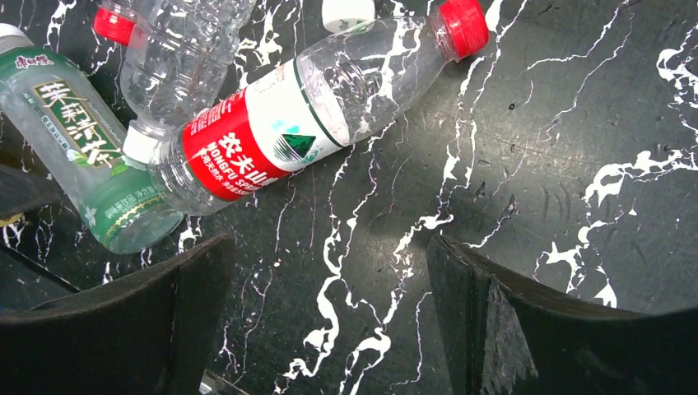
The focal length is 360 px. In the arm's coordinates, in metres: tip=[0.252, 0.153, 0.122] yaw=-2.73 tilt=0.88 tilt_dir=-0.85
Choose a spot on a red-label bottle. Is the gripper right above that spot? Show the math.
Red-label bottle: pixel (263, 132)
Going straight down, the gripper lands at: (386, 217)
Offset right in the picture ≈ -0.058 m
Offset up in the picture ≈ 0.054 m
Picture right, in the arm's axes = (cos(yaw), sin(yaw)) = (cos(-2.73), sin(-2.73)) = (-0.916, -0.400)
Picture up, in the arm's axes = (-sin(yaw), cos(yaw)) = (0.400, -0.916)
Move = offset right × picture right + offset up × picture up = -0.058 × (-0.916, -0.400) + 0.054 × (0.400, -0.916) = (0.075, -0.026) m
New position = tip + move = (0.252, 0.153) + (0.075, -0.026) = (0.327, 0.127) m
Length of the move = √(0.075² + (-0.026)²) = 0.079 m
Lined up (within 0.02 m)? 0.079 ≥ 0.02, so no
